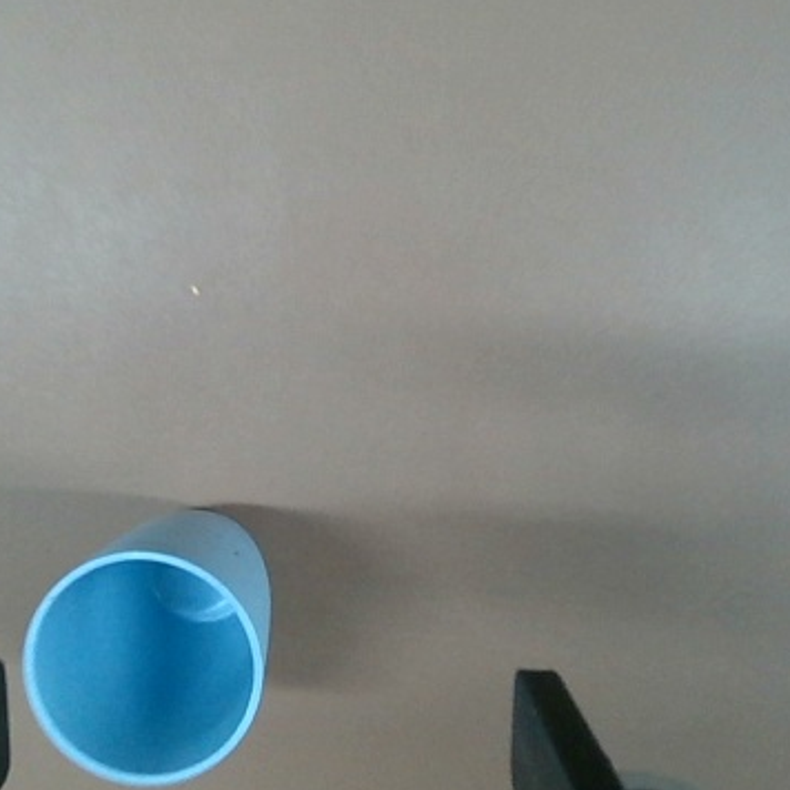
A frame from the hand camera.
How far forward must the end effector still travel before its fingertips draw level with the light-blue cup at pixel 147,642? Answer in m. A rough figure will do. 0.19 meters
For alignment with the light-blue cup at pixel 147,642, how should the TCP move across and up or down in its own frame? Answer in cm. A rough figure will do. Left: 6 centimeters; down: 6 centimeters
